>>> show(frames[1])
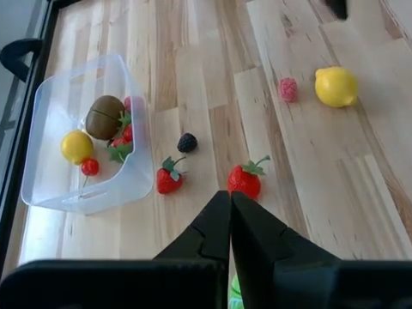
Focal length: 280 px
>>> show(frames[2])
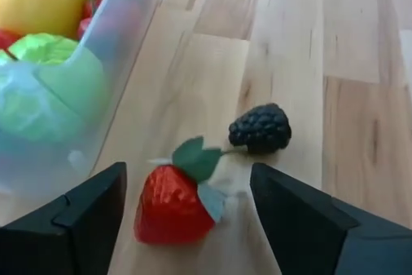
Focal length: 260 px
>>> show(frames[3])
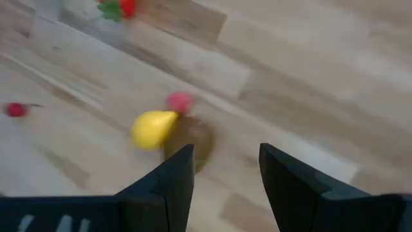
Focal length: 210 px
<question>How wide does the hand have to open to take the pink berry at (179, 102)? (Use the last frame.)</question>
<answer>28 mm.</answer>
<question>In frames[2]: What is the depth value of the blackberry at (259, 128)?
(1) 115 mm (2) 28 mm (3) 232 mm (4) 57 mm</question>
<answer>1</answer>
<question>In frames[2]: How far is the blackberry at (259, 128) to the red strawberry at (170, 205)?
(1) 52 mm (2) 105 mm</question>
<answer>1</answer>
